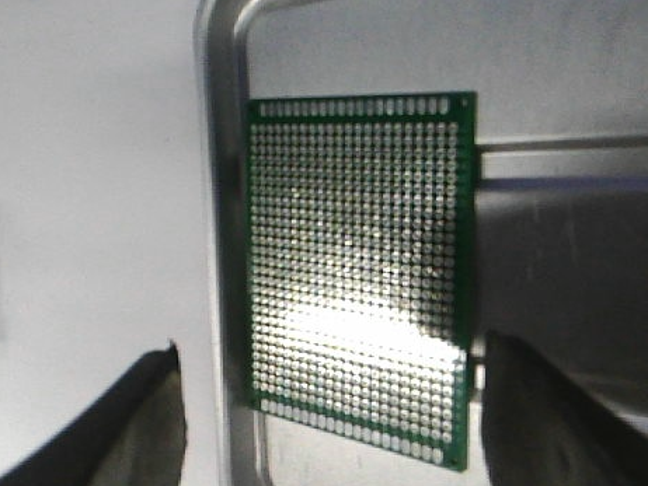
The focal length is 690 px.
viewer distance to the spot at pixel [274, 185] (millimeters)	170
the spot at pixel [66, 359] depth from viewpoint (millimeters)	234
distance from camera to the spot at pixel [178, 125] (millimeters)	191
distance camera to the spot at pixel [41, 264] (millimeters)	235
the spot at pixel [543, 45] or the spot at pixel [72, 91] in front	spot at pixel [543, 45]
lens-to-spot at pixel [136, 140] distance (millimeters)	201
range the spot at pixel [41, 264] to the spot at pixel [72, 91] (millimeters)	61
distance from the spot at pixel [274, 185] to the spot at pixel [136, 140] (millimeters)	55
